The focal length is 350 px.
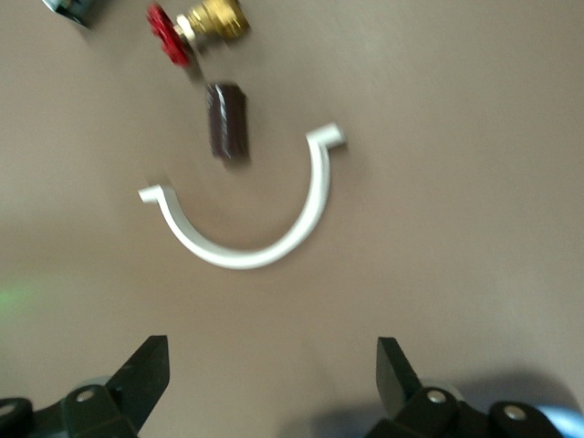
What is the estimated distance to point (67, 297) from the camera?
16.25 inches

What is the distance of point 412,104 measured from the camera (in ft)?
0.911

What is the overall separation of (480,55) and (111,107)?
343 millimetres

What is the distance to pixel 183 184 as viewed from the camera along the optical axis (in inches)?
13.71

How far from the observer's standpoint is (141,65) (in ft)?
1.139

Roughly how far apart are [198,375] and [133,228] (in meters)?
0.169

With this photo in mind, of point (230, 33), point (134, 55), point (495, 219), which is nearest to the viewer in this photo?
point (495, 219)

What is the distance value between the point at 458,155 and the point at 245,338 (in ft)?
0.827

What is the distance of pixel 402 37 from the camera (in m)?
0.274

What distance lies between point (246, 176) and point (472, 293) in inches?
8.49

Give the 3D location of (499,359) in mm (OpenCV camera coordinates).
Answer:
(163, 109, 280)

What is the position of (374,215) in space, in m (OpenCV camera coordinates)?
(0.067, -0.006, 0.296)

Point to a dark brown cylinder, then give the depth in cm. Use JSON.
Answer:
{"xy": [226, 119], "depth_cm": 30.0}

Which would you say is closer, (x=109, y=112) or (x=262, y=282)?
(x=262, y=282)

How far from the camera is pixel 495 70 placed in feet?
0.847

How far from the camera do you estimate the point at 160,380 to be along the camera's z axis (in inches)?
5.60

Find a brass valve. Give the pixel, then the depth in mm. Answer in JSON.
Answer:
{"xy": [205, 22], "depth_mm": 296}

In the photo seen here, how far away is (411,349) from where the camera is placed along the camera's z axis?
300 mm

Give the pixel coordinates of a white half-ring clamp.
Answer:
[245,260]

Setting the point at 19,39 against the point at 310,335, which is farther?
the point at 19,39
